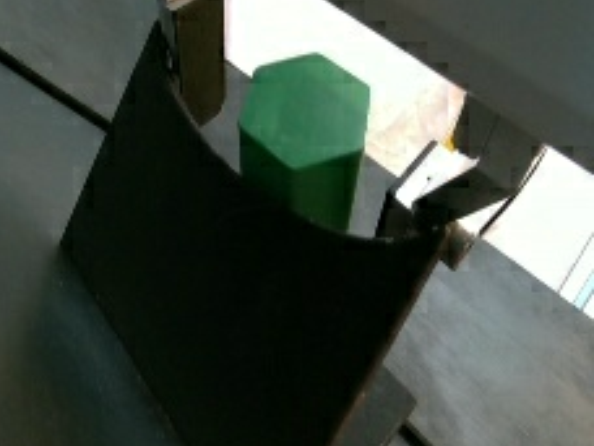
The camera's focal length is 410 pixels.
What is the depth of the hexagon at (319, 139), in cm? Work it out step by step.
Actual span ≈ 3.5 cm
Edge pixels: (241, 124), (364, 149)
Span in the image = √((364 − 241)² + (149 − 124)²) = 126 px
Distance from the camera = focal length × actual span / span in the image = 410 × 3.5 / 126 = 11.4 cm
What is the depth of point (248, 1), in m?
0.73
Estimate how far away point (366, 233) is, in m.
0.41
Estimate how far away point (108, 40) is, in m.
0.44
